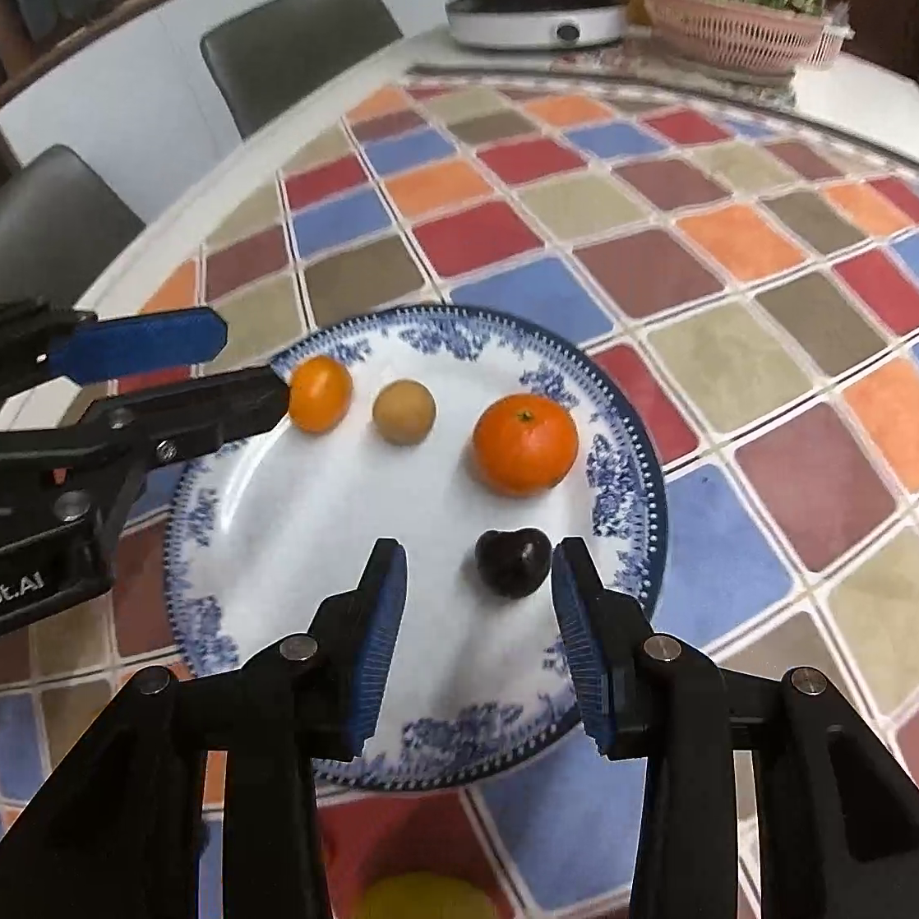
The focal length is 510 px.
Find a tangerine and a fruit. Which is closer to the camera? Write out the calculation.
Tangerine: pixel (322, 382), depth ~ 22.0 cm
Fruit: pixel (523, 441), depth ~ 18.4 cm
Compare the depths: 18.4 < 22.0
Closer: fruit
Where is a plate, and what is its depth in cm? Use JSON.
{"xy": [276, 519], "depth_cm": 21.0}
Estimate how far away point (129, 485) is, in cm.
8.6
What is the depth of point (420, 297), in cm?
27.9
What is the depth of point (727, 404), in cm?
21.6
